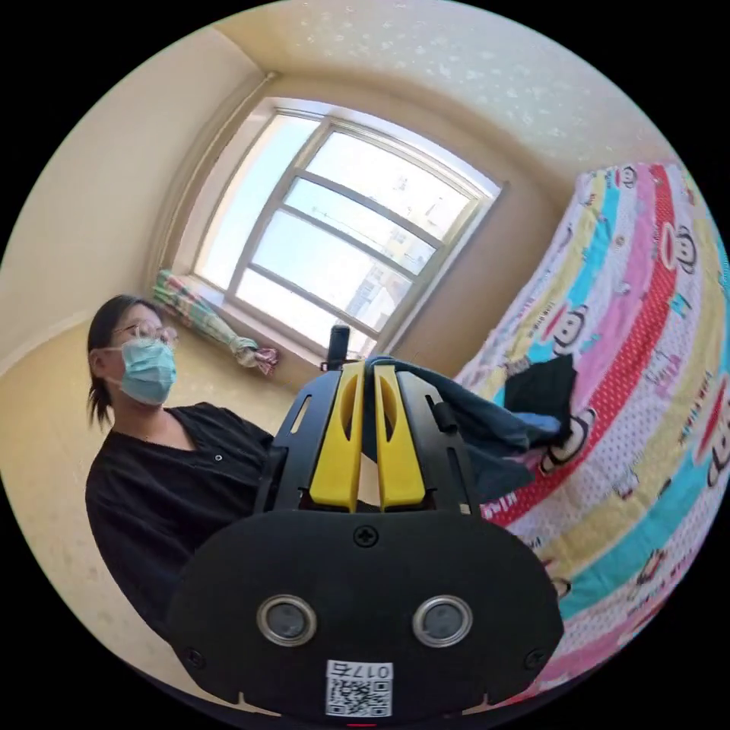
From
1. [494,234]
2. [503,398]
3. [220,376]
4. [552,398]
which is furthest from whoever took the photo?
[220,376]

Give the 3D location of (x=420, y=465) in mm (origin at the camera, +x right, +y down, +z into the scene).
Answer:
(19, 32, 68)

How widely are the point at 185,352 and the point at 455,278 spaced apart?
2.025 m

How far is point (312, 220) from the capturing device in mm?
1362

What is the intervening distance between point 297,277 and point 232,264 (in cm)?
68.7

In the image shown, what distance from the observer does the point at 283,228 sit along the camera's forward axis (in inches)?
55.71

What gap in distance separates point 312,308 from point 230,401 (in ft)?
3.029

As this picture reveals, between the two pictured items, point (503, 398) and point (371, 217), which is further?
point (371, 217)

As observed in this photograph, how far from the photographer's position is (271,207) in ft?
4.356

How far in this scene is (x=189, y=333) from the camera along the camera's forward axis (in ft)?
4.829

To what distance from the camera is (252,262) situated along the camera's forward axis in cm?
152.4

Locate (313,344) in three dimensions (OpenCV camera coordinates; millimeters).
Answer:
(-412, -234, 1647)

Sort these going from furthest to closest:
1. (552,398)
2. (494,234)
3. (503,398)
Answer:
1. (494,234)
2. (503,398)
3. (552,398)

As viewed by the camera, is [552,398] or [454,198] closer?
[552,398]

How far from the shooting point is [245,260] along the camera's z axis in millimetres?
1499

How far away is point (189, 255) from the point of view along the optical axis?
1439mm

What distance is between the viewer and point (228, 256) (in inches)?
59.86

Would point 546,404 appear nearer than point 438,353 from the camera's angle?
Yes

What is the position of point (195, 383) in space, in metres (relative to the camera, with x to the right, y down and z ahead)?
(-1.166, 0.068, 1.190)

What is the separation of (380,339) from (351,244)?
74.7 centimetres

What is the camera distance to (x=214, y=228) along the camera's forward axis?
56.26 inches

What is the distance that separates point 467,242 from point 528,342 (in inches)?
31.04

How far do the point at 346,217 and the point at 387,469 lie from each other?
176.7 cm
